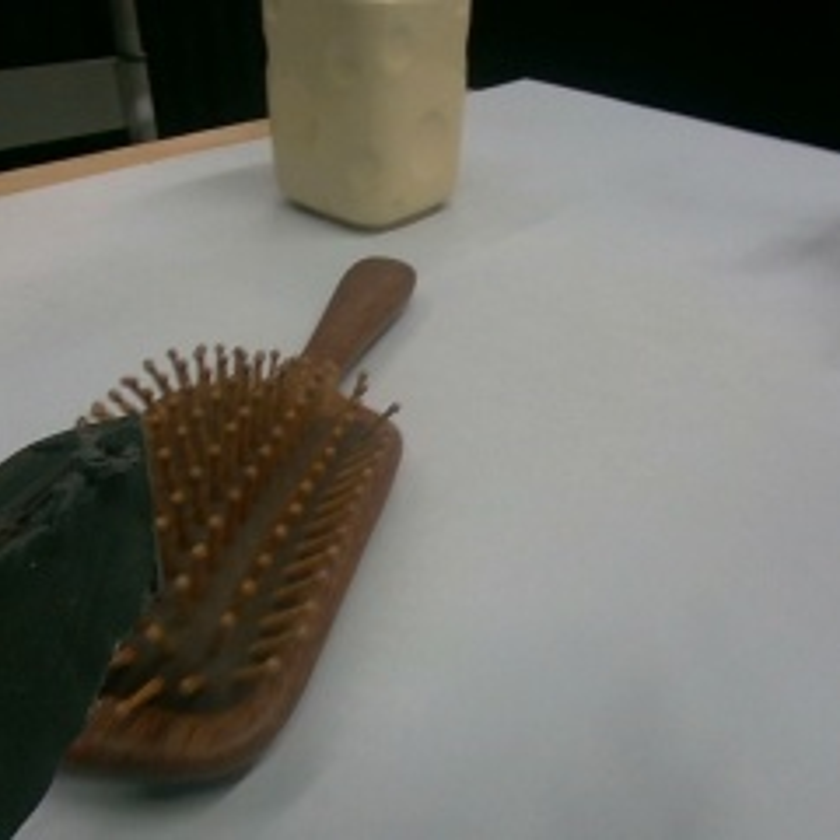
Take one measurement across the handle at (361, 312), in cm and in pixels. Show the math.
Physical size ~ 2.3 cm
Opposite edges: (335, 297), (386, 328)
Size in pixels = sqrt((386 - 335)**2 + (328 - 297)**2) = 60 px
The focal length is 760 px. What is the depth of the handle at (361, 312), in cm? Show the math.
Distance = focal length * physical size / size in pixels = 760 * 2.3 / 60 = 29.1 cm
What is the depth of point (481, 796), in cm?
16.0
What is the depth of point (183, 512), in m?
0.169
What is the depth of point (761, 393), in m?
0.296
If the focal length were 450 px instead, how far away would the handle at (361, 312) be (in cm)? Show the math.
Distance = focal length * physical size / size in pixels = 450 * 2.3 / 60 = 17.2 cm
